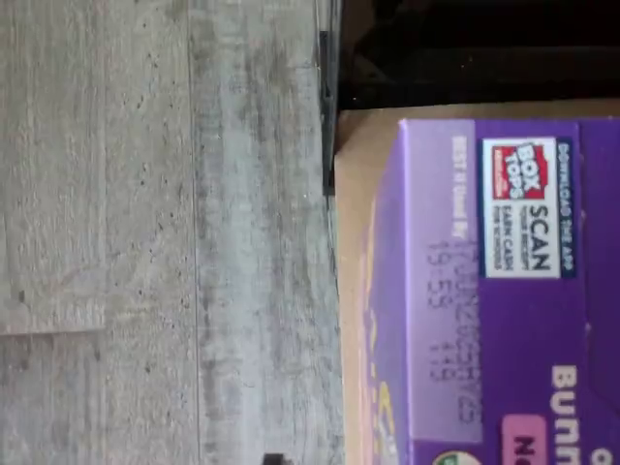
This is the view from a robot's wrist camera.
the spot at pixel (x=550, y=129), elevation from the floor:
27.6 cm
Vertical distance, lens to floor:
37.6 cm
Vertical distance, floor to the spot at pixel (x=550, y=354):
27.5 cm
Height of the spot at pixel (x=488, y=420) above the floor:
27.4 cm
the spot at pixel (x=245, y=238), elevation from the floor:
0.0 cm
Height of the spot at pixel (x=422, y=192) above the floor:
27.4 cm
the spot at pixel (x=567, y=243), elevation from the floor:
27.5 cm
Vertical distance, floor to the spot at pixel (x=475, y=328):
27.4 cm
